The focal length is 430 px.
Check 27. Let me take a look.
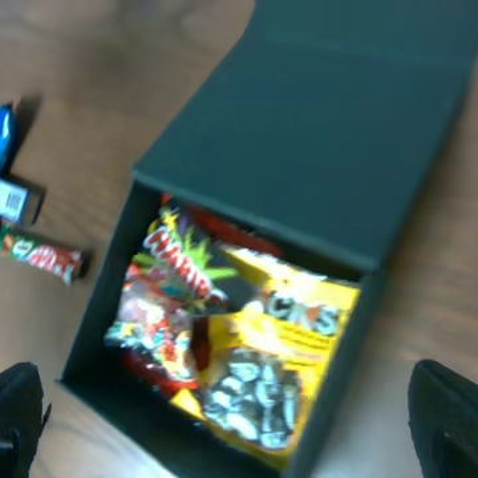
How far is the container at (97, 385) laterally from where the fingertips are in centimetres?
left: 10.5 cm

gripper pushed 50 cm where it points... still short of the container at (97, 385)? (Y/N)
N

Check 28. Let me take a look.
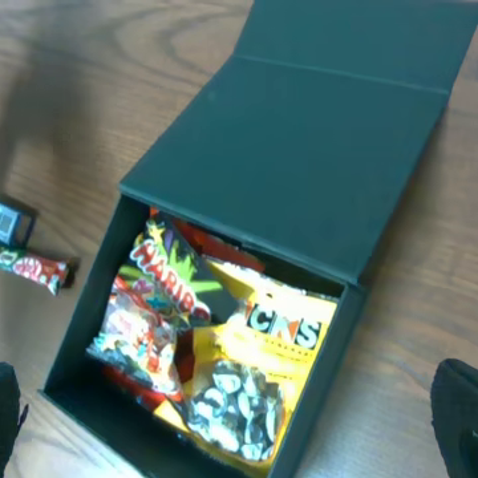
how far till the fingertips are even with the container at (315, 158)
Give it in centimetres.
about 24.4 cm

